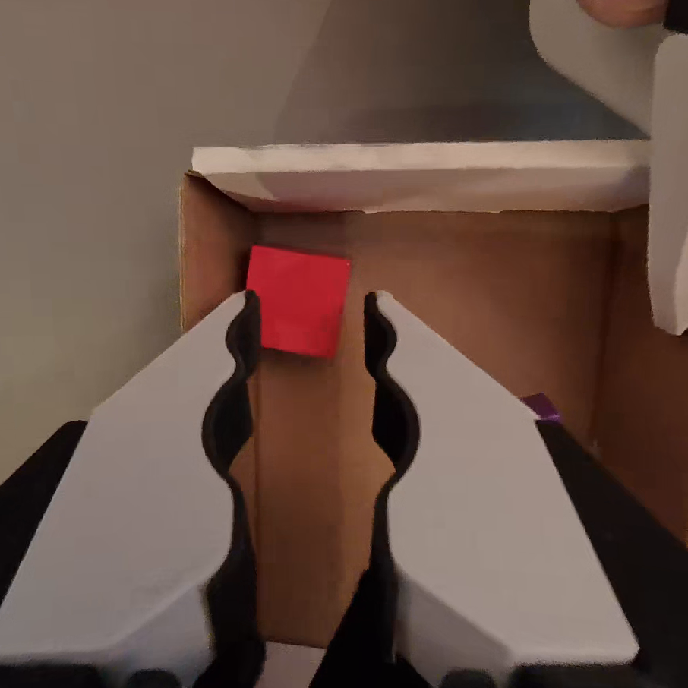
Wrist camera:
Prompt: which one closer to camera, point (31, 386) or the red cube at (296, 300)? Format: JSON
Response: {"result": "red cube at (296, 300)"}

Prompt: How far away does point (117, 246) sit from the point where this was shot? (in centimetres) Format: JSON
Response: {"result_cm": 18.3}

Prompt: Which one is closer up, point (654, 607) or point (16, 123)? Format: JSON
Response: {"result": "point (654, 607)"}

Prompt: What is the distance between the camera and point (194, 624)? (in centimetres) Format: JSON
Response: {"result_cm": 6.7}

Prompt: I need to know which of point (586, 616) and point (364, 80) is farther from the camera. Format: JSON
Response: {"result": "point (364, 80)"}

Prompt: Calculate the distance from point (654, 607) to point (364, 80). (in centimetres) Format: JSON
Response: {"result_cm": 14.6}

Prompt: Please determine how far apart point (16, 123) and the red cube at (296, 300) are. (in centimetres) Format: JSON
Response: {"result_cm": 10.3}

